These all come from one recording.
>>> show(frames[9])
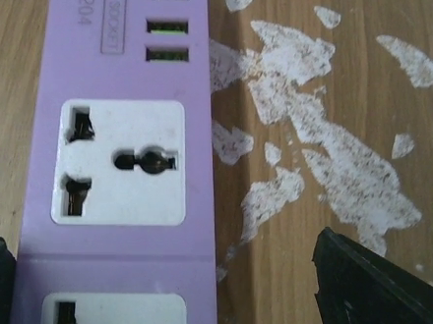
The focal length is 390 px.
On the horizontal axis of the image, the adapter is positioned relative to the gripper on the left.
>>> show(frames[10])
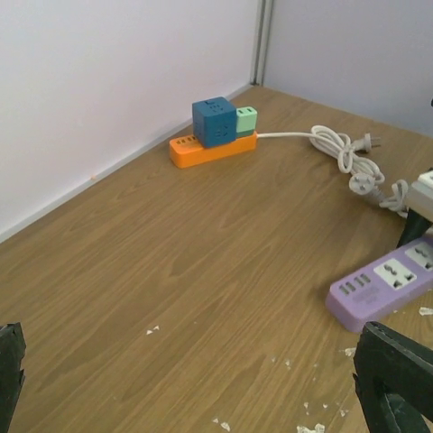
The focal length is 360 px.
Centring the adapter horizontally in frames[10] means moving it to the left.
